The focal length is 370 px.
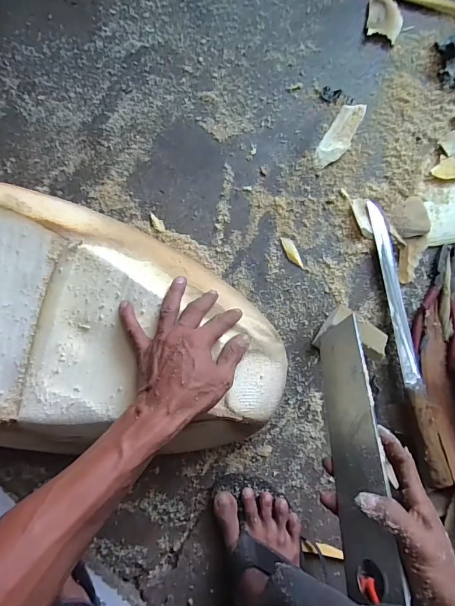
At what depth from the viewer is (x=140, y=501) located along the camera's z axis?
53.1 centimetres

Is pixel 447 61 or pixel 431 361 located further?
pixel 447 61

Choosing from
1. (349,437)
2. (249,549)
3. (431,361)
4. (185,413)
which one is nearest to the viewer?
(185,413)

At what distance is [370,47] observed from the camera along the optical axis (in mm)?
632

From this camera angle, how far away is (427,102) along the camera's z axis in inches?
24.19

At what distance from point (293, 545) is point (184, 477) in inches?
7.05

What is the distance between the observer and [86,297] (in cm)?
43.5

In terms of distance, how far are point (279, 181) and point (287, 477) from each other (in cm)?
46.2

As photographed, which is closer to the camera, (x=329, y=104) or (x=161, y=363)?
(x=161, y=363)

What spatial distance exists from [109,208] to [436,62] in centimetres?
59.3

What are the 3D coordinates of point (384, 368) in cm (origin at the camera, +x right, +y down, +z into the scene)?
(24.4, 10.2, 56.0)

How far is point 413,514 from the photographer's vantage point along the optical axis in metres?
0.34

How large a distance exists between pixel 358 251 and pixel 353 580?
432mm

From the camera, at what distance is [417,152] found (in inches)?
23.69

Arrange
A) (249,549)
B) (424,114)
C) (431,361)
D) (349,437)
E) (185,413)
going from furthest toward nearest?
(424,114) → (431,361) → (249,549) → (349,437) → (185,413)

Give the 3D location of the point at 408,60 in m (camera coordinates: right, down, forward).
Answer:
(0.305, -0.408, 0.627)

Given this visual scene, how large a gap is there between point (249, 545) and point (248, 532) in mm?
17

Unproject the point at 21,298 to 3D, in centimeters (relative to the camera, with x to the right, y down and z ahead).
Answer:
(-24.1, -0.4, 43.5)

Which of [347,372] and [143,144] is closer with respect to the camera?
[347,372]

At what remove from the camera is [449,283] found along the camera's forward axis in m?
0.57

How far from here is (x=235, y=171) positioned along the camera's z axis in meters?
0.60

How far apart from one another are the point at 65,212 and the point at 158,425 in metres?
0.30

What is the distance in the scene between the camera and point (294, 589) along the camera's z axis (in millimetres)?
304
